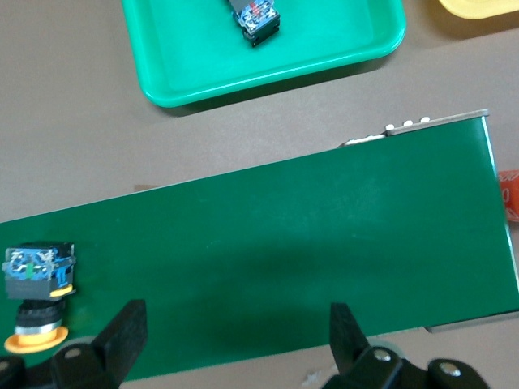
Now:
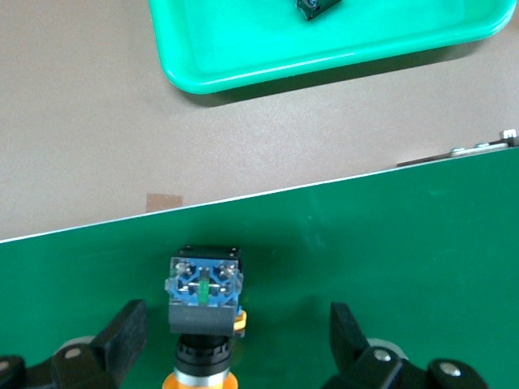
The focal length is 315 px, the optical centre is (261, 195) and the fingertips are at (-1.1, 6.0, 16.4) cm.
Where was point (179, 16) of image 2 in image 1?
[154, 49]
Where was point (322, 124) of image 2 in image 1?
[266, 126]
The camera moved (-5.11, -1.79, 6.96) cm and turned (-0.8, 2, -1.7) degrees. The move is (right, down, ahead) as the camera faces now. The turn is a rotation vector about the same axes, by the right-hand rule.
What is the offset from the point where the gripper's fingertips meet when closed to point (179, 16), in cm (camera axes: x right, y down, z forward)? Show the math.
Same point in image 1: (154, 49)
Lens distortion: small
With the camera's turn undone = (154, 49) rotated by (0.8, -2, 1.7) degrees = (145, 38)
Disparity in x = 145 - 179 = -34 px
Pixels from centre = 145 - 261 = -116 px
Depth = (focal length · move right - pixels from centre · move ahead) / disparity = (315 · (-5.11) - (-116) · 6.96) / (-34) = (-1609.65 - (-807.36)) / (-34) = -802.29 / (-34) = 23.6 cm
Right of the camera ≈ -6.2 cm
Down from the camera ≈ -13.6 cm
Offset = (right, down, depth) - fingertips = (-6.2, -13.6, 23.6) - (-1.1, 6.0, 16.4) = (-5.1, -19.6, 7.2) cm
If I closed now, would that point be between the fingertips? no
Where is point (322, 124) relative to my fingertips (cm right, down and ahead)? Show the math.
Same point in image 1: (266, 126)
Lens distortion: small
With the camera's turn undone = (266, 126) rotated by (0.8, -2, 1.7) degrees = (257, 121)
Disparity in x = 257 - 322 = -65 px
Pixels from centre = 257 - 261 = -4 px
Depth = (focal length · move right - pixels from centre · move ahead) / disparity = (315 · (-5.11) - (-4) · 6.96) / (-65) = (-1609.65 - (-27.84)) / (-65) = -1581.81 / (-65) = 24.3 cm
Right of the camera = (x - centre x) · depth / focal length = (322 - 261) · 24.3 / 315 = 4.7 cm
Down from the camera = (y - centre y) · depth / focal length = (124 - 195) · 24.3 / 315 = -5.5 cm
Offset = (right, down, depth) - fingertips = (4.7, -5.5, 24.3) - (-1.1, 6.0, 16.4) = (5.8, -11.5, 7.9) cm
If I closed now, would that point be between the fingertips? no
